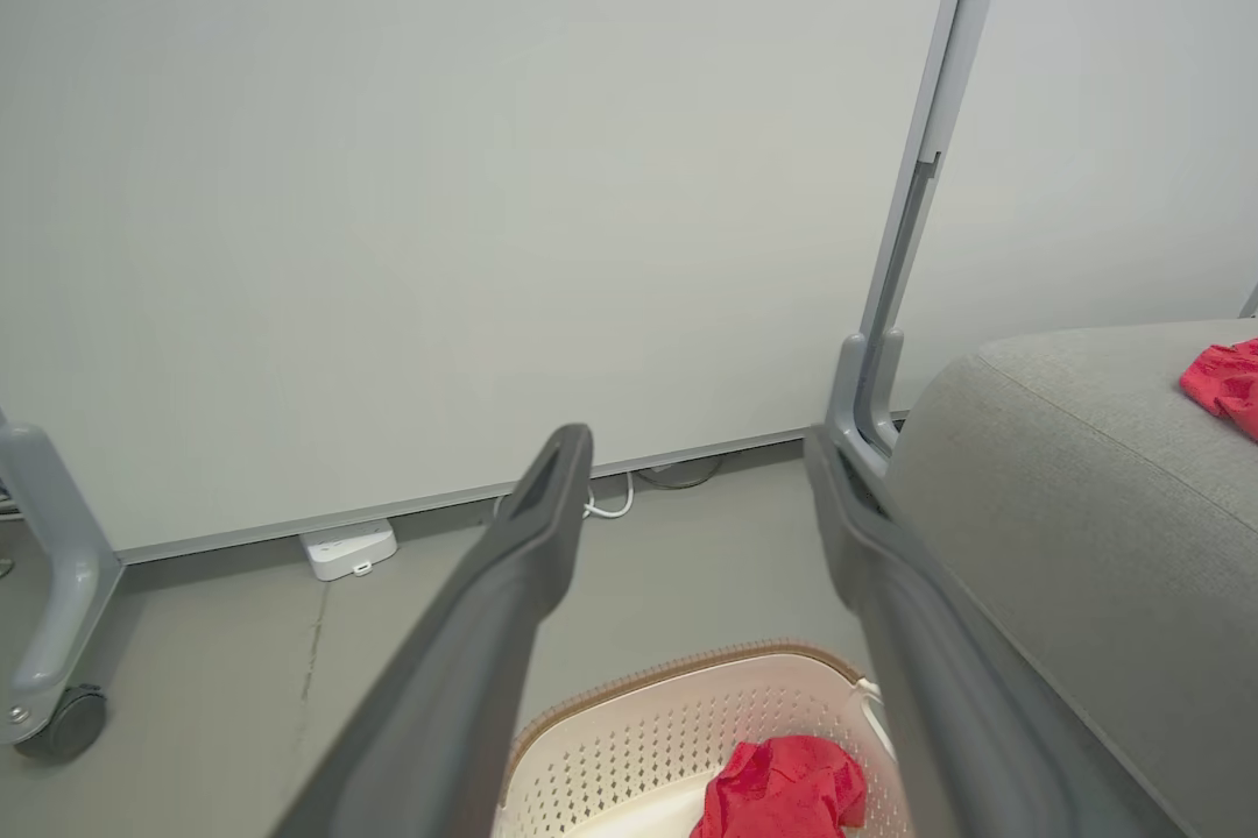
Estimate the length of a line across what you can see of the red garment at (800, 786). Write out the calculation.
Real span ≈ 12.9 cm
Endpoints: (707, 786), (866, 786)
Span in pixels = 866 − 707 = 159 px
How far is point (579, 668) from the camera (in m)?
0.604
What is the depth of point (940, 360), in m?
0.960
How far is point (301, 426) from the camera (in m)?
0.585
